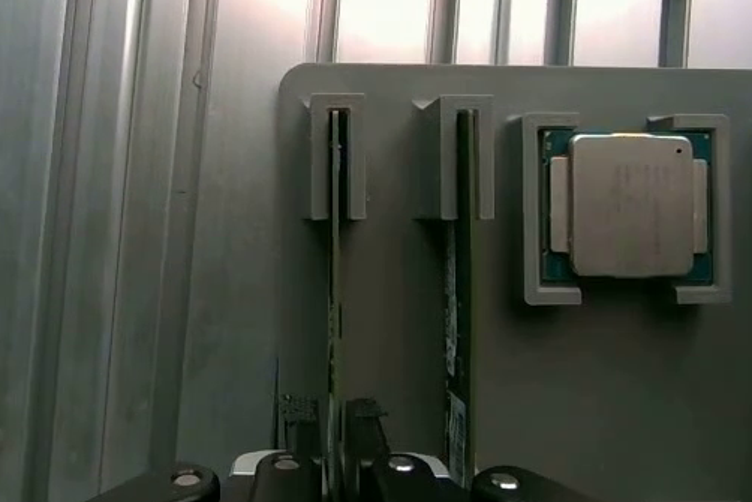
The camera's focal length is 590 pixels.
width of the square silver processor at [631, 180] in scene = 4 centimeters
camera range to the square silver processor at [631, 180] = 17 centimeters
